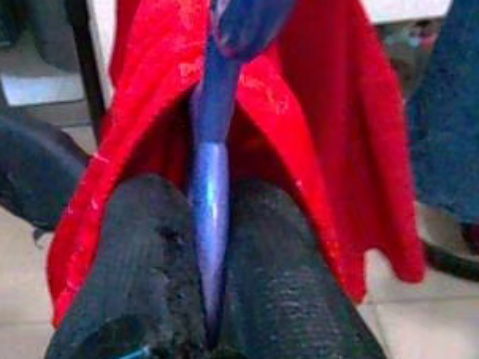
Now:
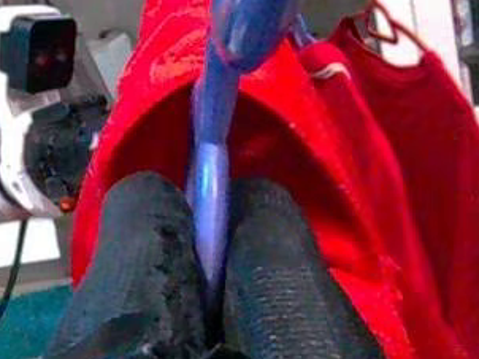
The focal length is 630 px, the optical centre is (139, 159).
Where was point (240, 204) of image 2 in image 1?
on the gripper
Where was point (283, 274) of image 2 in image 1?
on the gripper
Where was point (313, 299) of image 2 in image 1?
on the gripper
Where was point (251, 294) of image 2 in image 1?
on the gripper
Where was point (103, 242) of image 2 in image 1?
on the gripper
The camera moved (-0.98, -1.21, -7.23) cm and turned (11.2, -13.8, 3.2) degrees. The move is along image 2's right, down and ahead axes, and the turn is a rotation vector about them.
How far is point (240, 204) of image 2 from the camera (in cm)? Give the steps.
Same point in image 1: it moves with the camera, so can't triangulate
Depth by eye ≈ 8.1 cm
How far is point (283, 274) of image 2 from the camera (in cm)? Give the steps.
Same point in image 1: it moves with the camera, so can't triangulate
Depth by eye ≈ 6.6 cm
